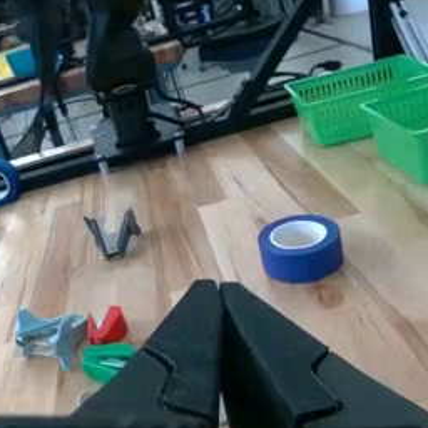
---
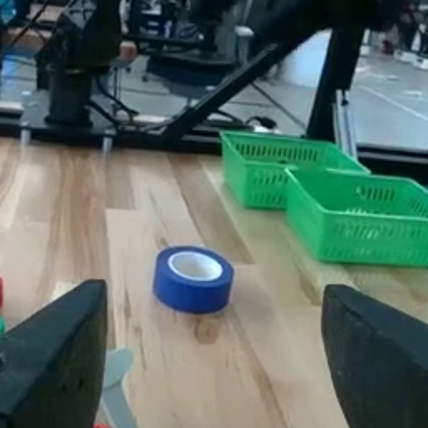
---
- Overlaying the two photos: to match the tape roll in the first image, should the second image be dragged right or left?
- right
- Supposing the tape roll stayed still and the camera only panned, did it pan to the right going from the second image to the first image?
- no
